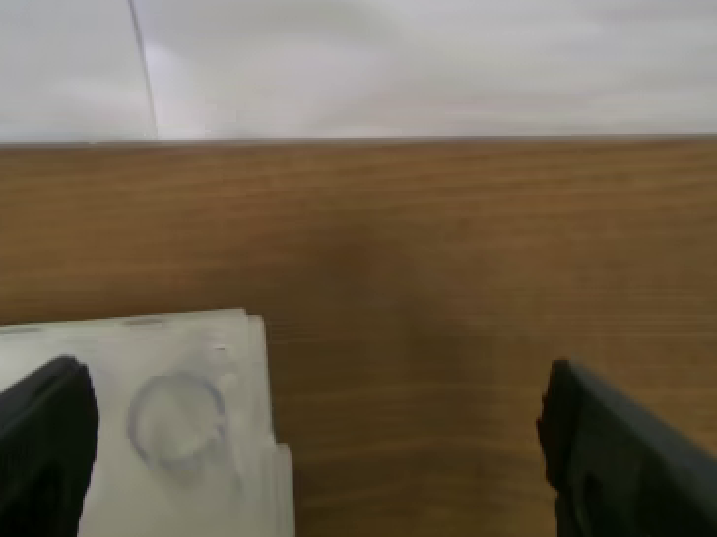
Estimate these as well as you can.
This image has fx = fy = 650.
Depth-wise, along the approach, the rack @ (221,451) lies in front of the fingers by 3.0 centimeters.
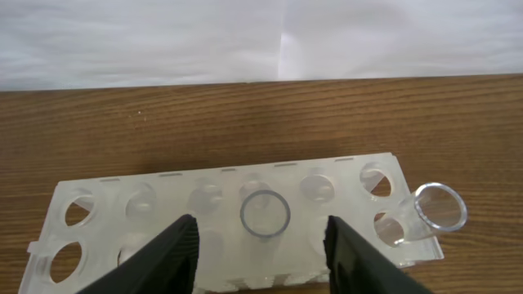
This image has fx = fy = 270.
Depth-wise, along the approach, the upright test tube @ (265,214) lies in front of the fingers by 2.9 centimeters.
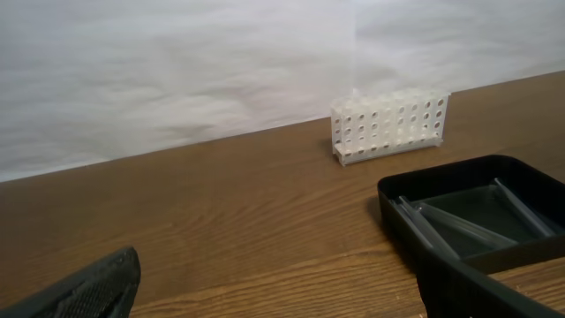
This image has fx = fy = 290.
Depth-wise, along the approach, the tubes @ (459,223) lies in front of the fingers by 20.3 centimeters.
